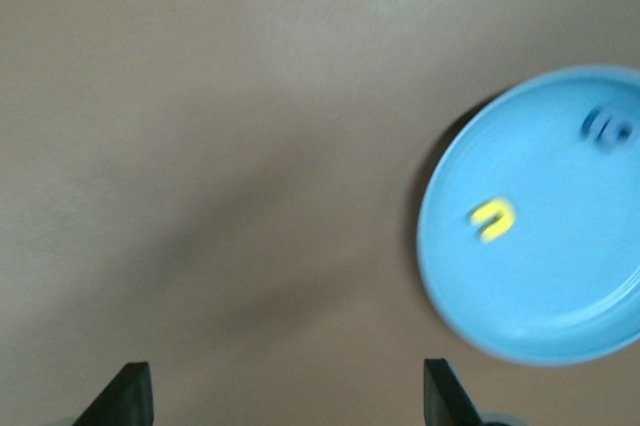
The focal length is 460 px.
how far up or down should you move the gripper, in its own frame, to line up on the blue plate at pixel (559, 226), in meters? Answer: 0.023 m up
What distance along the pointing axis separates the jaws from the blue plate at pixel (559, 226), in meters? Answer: Approx. 0.156 m
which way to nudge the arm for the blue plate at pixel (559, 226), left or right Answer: Right
